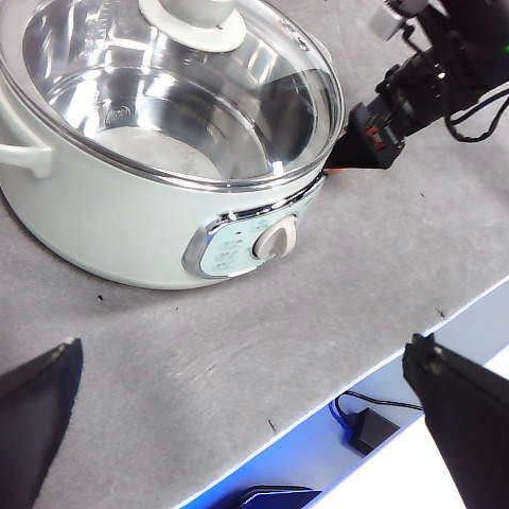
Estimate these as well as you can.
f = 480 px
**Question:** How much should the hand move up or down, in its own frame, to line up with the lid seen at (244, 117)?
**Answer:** The gripper's vertical error to the lid seen at (244, 117), expressed in its own frame, is 3.6 centimetres up.

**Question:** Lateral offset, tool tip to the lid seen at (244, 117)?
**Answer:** From here, 0.2 centimetres left.

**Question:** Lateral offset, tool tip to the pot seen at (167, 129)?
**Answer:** From here, 7.5 centimetres left.

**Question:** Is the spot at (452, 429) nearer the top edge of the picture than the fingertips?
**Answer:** No.

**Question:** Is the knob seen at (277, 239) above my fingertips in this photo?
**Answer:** Yes.

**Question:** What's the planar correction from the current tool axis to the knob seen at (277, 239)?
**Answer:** Move the gripper 2.1 centimetres right and 3.4 centimetres down.

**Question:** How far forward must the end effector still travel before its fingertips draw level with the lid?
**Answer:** The lid is 33.7 centimetres ahead.

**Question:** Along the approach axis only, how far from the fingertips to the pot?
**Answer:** About 35.5 centimetres, forward only.

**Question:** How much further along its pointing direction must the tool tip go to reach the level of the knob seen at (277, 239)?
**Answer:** 20.0 centimetres in the pointing direction.

